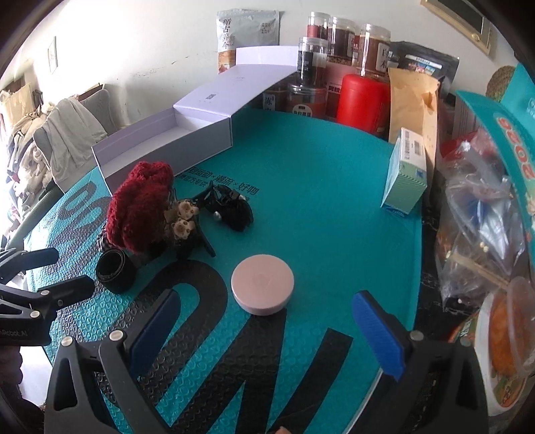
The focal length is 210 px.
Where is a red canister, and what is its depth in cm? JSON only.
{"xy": [361, 100], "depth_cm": 27.7}
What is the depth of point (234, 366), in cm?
13.0
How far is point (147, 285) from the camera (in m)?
0.174
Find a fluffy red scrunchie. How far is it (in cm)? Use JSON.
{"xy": [139, 209], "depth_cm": 13.9}
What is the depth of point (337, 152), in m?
0.327
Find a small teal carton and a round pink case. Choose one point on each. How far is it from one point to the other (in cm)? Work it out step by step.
Small teal carton: at (406, 170), depth ≈ 18.9 cm
Round pink case: at (262, 284), depth ≈ 15.2 cm
Gap across the image ≈ 19.9 cm
Depth gap = 18.9 - 15.2 = 3.7 cm
Distance = √(gap across the image² + depth gap²) = √(19.9² + 3.7²) = 20.2 cm
